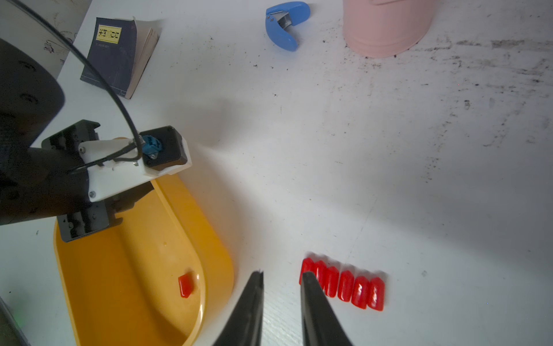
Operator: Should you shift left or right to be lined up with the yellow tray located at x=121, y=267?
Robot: It's left for the yellow tray.
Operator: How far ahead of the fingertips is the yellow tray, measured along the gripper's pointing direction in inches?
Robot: 4.6 inches along the approach axis.
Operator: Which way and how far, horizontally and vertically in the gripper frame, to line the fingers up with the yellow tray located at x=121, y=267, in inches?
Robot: You'd move 8.4 inches to the left and 5.4 inches down.
